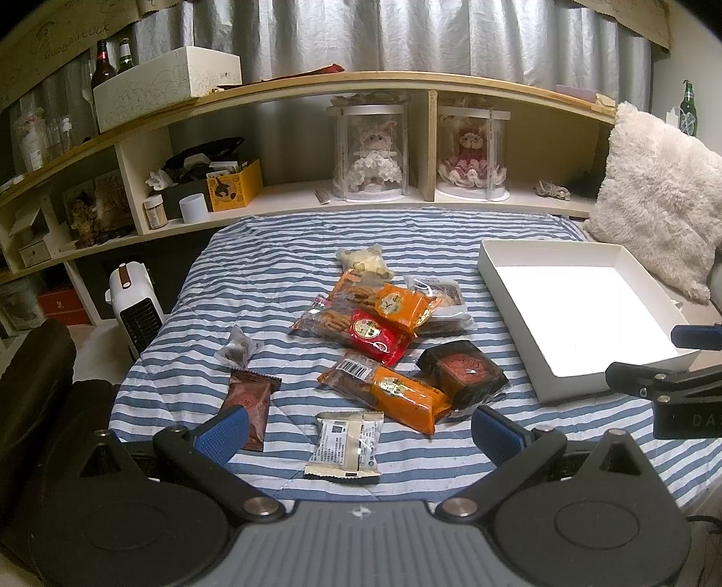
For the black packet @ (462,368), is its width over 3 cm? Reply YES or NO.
YES
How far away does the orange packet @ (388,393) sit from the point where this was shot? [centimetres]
31.6 cm
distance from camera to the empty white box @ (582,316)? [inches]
16.8 in
